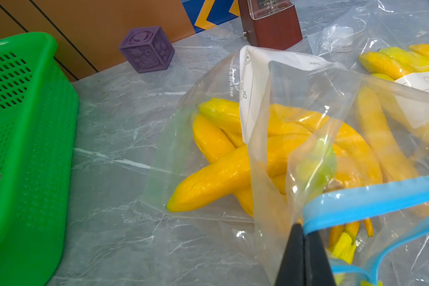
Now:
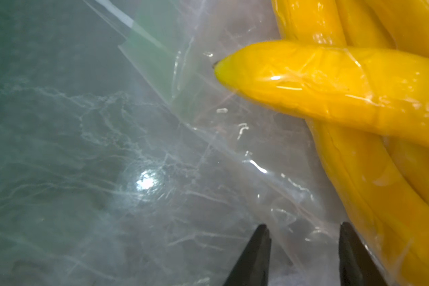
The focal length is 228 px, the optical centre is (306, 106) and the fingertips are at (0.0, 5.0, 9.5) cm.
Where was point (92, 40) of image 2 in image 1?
[125, 181]
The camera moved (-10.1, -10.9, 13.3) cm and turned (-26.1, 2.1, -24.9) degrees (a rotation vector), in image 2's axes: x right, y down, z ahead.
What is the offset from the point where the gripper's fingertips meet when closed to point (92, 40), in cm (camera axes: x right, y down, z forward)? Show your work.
Match in image 1: (125, 181)
Lens distortion: small, but non-square pixels can throw off triangulation
Estimated depth ≈ 13.4 cm
Right of the camera ≈ -12.6 cm
Down from the camera ≈ -3.6 cm
From the fingertips = (right, down, depth) - fingertips = (-12.6, -3.6, 13.4) - (0.0, 5.0, 9.5) = (-12.6, -8.6, 3.9) cm
Would the fingertips close on that exact spot? no
